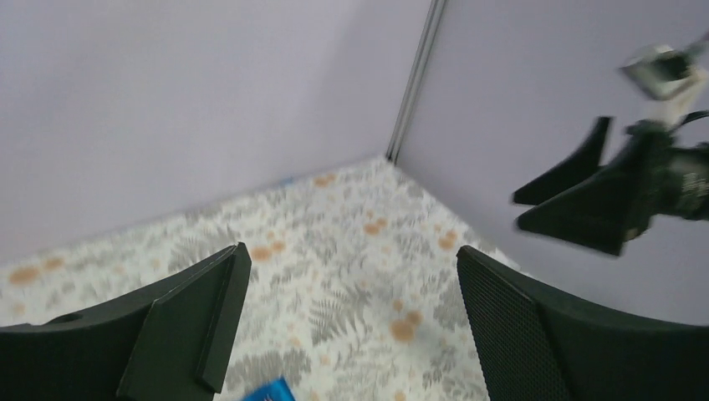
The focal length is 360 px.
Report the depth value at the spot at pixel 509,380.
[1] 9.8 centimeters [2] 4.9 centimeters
1
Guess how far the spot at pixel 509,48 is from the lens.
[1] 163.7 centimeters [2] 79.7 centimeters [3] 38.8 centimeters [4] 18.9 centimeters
2
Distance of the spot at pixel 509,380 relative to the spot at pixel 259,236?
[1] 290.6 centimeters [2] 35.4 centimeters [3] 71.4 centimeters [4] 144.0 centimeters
3
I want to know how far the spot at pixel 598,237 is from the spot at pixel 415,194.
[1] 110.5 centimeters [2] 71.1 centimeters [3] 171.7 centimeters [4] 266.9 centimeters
2
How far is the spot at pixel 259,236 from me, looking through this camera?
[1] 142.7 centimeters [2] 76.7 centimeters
2
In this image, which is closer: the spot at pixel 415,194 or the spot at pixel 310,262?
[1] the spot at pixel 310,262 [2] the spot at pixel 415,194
1
